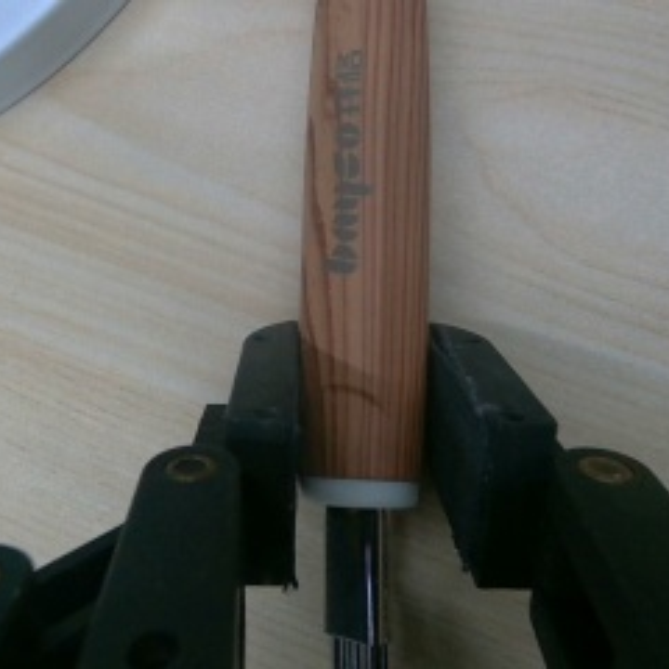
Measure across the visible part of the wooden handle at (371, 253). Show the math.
Actual size ≈ 1.8 cm
Edges: (305, 253), (427, 253)
Apparent size = 427 - 305 = 122 px
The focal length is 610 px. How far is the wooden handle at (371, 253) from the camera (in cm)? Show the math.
Distance = focal length · actual size / apparent size = 610 · 1.8 / 122 = 9.0 cm
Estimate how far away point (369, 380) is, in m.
0.08
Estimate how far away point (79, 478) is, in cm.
12.1
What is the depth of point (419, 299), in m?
0.09
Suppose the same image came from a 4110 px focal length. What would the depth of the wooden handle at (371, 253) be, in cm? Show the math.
Distance = focal length · actual size / apparent size = 4110 · 1.8 / 122 = 60.6 cm
